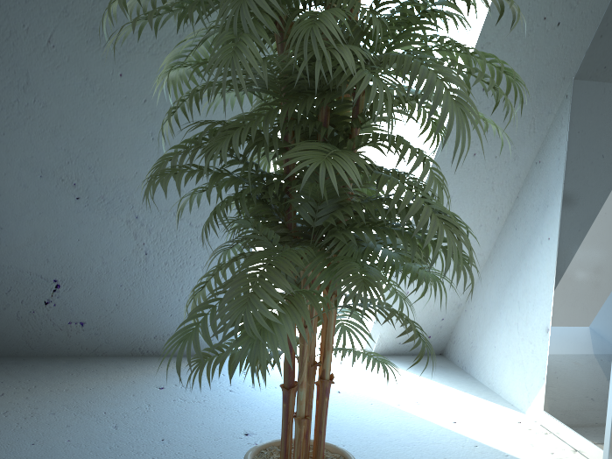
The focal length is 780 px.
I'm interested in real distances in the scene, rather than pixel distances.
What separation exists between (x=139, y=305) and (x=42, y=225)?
1.99ft

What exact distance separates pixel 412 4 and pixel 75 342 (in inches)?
95.1

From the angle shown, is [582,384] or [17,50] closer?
[17,50]

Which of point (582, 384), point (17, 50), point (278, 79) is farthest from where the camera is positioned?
point (582, 384)

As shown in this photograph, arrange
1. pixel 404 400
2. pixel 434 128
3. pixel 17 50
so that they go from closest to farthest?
pixel 434 128
pixel 17 50
pixel 404 400

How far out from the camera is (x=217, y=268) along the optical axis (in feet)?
6.67

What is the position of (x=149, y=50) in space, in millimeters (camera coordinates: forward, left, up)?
(2610, 526, 602)

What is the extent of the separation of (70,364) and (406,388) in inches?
59.1

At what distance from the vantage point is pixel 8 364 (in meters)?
3.47

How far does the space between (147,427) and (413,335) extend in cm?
124

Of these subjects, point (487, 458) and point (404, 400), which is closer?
point (487, 458)

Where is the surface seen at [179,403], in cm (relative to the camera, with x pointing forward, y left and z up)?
(310, 50, -68)

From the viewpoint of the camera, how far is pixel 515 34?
9.06ft

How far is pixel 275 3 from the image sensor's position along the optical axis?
1529mm

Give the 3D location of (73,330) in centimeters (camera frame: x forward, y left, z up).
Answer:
(353, 104, -45)

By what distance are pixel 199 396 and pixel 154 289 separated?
20.7 inches

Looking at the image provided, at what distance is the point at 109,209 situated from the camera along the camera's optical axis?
3.07 meters

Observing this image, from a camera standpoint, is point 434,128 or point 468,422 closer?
point 434,128

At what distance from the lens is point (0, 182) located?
2.91 meters

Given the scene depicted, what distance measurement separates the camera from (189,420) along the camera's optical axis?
9.56 ft

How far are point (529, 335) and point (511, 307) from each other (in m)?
0.19

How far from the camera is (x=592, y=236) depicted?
2.78 meters

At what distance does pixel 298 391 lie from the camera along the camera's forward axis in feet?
6.19
